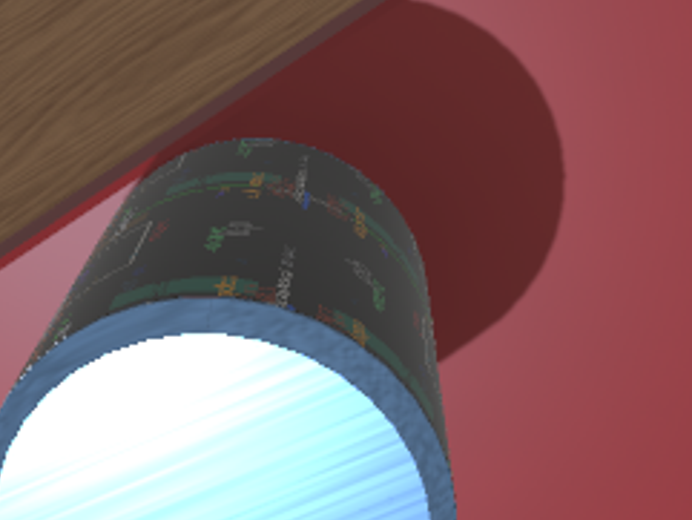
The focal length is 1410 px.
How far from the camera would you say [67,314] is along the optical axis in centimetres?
22.3

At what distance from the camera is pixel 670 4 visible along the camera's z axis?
11.61 inches

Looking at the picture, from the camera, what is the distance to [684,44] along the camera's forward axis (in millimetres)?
297

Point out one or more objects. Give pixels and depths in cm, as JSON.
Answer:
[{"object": "can", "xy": [228, 446], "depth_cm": 20.6}]

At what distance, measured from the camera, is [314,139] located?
0.304 meters

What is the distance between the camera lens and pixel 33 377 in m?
0.206
